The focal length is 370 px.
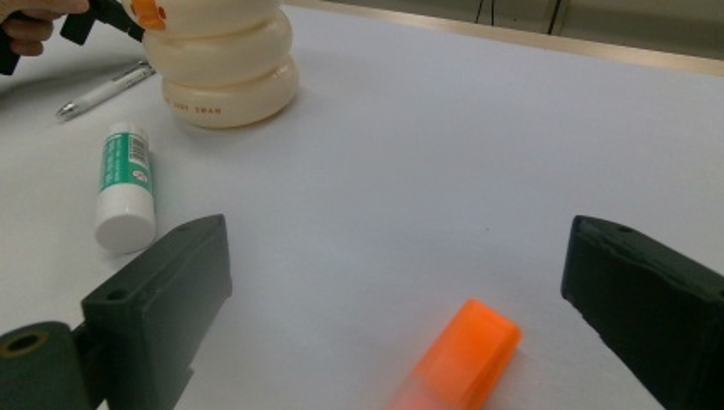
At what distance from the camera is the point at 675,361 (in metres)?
0.065

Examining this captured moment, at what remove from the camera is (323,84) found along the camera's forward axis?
12.46 inches

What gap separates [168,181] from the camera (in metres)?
0.231

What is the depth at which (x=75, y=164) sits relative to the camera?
0.248 m

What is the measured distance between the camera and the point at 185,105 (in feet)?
0.832

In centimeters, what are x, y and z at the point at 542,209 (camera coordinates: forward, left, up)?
(19.8, -9.7, -0.3)

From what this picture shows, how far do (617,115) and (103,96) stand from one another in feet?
1.328

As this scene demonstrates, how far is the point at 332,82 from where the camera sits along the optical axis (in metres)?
0.318

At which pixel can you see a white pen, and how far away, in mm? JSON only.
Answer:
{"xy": [103, 91], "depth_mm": 312}

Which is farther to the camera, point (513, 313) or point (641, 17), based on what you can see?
point (641, 17)

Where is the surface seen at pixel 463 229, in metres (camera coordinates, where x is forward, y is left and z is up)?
(0.190, -0.052, -0.013)

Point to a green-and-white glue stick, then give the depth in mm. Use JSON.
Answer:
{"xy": [127, 183], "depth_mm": 192}

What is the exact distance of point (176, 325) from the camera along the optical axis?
6.7cm

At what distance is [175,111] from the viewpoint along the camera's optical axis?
0.870ft

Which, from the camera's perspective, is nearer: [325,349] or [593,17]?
[325,349]

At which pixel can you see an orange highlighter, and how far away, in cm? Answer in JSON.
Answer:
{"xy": [461, 351], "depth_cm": 13.1}

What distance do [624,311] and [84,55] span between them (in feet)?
1.656

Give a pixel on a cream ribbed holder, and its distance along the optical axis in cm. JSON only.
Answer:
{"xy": [224, 69], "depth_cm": 23.7}

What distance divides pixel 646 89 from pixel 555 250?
0.204 metres

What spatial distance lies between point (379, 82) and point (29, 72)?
351 millimetres
